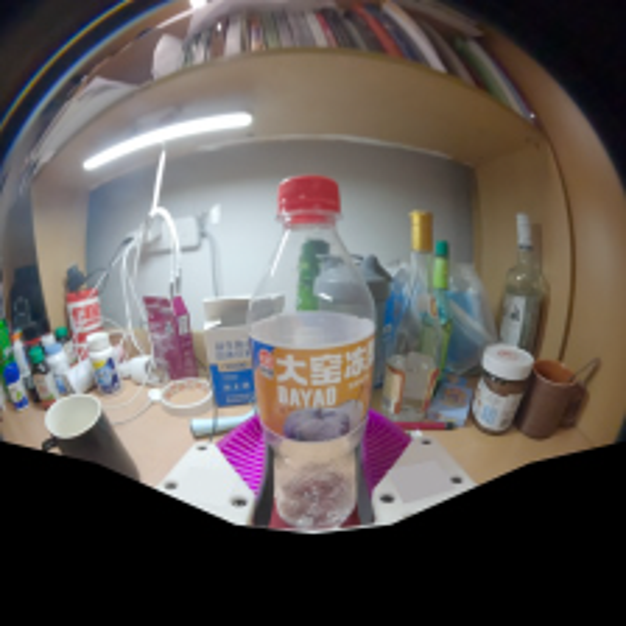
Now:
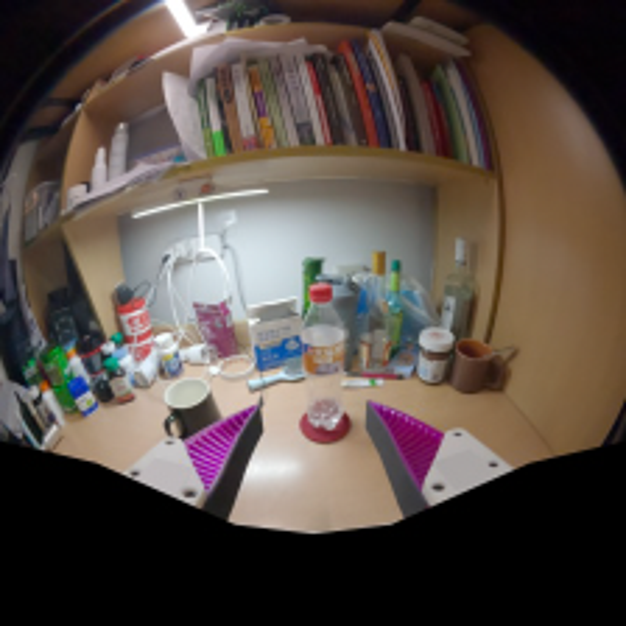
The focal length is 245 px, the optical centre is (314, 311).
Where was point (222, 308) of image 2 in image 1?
[175, 305]
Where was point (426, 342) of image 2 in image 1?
[495, 365]
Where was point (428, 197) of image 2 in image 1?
[462, 188]
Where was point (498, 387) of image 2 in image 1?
[572, 423]
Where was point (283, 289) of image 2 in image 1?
[273, 294]
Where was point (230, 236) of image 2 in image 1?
[210, 219]
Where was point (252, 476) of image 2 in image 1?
out of view
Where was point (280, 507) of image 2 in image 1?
out of view
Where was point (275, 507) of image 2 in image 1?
out of view
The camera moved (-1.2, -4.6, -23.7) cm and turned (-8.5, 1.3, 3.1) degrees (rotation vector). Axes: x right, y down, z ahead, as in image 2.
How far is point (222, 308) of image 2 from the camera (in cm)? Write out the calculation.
In image 1: (175, 305)
Lens distortion: too large to triangulate
Depth by eye ≈ 58.5 cm
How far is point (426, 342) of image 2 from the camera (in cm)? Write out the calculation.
In image 1: (495, 365)
Lens distortion: too large to triangulate
Depth by eye ≈ 48.9 cm
